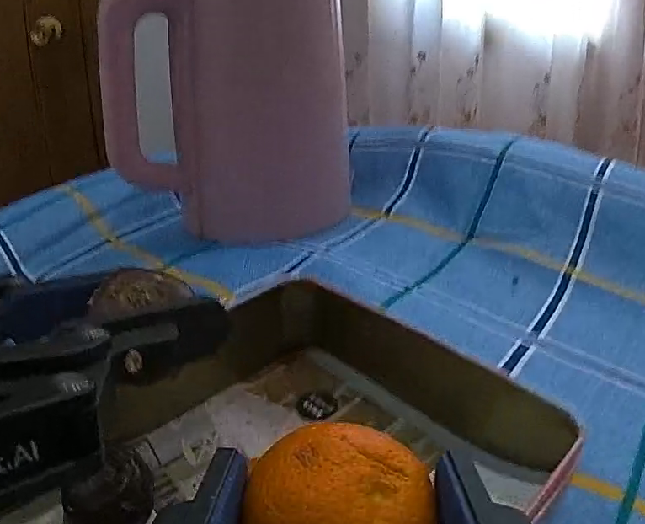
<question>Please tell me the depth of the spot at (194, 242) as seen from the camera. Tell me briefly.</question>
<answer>It's roughly 0.384 metres from the lens.</answer>
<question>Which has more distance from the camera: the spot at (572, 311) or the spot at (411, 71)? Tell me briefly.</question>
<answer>the spot at (411, 71)</answer>
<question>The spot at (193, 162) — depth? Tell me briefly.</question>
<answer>The camera is 0.366 metres from the spot at (193, 162).</answer>
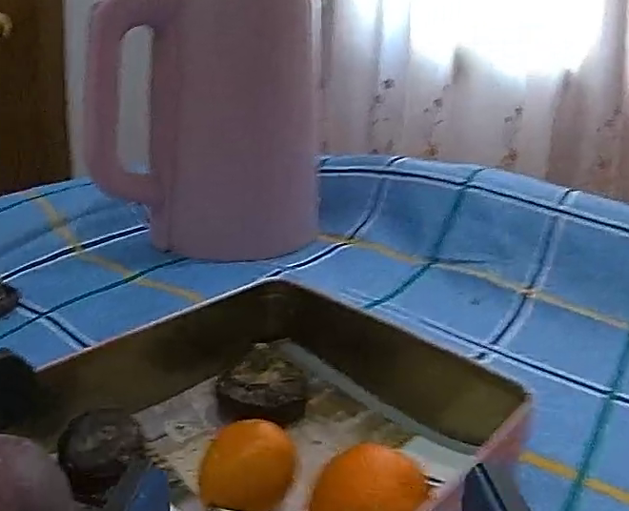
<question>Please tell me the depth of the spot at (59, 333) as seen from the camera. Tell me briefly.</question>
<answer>It's roughly 0.317 metres from the lens.</answer>
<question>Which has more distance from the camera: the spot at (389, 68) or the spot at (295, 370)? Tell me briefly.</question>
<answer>the spot at (389, 68)</answer>
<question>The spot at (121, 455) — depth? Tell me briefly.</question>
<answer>The camera is 0.199 metres from the spot at (121, 455).</answer>
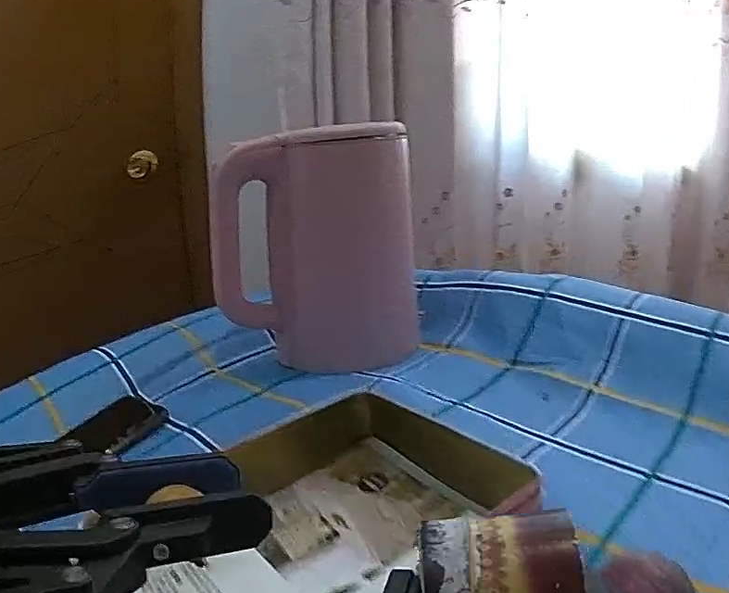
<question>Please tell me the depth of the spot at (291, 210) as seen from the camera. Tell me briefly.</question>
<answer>It's roughly 0.482 metres from the lens.</answer>
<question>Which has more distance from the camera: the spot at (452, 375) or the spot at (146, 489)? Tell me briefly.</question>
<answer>the spot at (452, 375)</answer>
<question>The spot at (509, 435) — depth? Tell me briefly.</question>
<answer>The camera is 0.369 metres from the spot at (509, 435).</answer>
